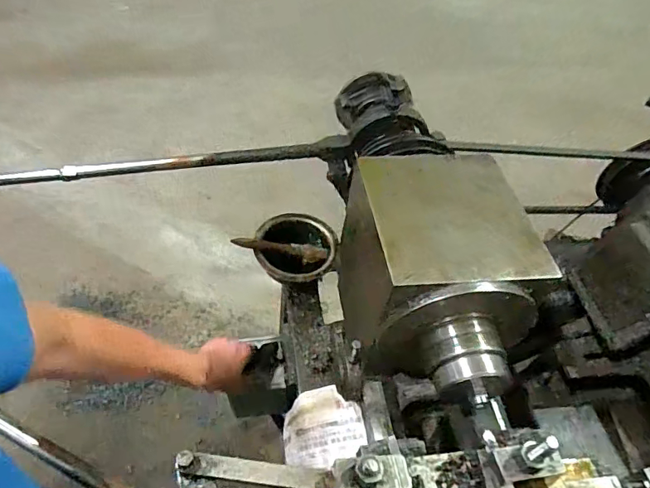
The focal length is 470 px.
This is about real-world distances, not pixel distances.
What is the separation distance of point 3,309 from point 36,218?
6.248ft

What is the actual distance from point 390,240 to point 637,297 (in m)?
0.311

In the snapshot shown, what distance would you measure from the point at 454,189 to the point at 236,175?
1.661 metres

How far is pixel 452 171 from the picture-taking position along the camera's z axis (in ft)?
1.656

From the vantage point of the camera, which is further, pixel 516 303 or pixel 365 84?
pixel 365 84

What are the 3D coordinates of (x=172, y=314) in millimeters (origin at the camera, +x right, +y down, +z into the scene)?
(-508, 234, 1534)

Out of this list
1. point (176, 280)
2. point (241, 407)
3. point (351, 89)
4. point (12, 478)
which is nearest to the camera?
point (12, 478)

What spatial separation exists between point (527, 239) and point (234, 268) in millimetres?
1372

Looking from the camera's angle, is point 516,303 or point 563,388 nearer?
point 516,303

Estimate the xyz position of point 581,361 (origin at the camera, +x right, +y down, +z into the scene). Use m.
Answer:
(0.325, 0.150, 0.620)

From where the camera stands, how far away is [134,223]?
6.109 feet

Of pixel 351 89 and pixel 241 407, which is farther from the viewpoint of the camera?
pixel 241 407

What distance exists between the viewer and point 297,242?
0.770 meters

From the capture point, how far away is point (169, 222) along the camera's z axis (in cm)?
184.6

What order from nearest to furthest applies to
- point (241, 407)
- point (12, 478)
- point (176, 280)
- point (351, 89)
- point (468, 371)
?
point (12, 478) < point (468, 371) < point (351, 89) < point (241, 407) < point (176, 280)

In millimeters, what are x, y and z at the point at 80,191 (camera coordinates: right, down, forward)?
(-1059, -226, 1965)

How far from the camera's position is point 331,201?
2.039m

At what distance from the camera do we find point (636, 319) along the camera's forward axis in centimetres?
55.1

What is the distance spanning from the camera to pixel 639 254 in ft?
1.794

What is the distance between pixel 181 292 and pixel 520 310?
129.8 cm

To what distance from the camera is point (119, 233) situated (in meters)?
1.853

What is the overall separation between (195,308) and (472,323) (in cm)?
127.5

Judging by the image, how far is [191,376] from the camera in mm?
582
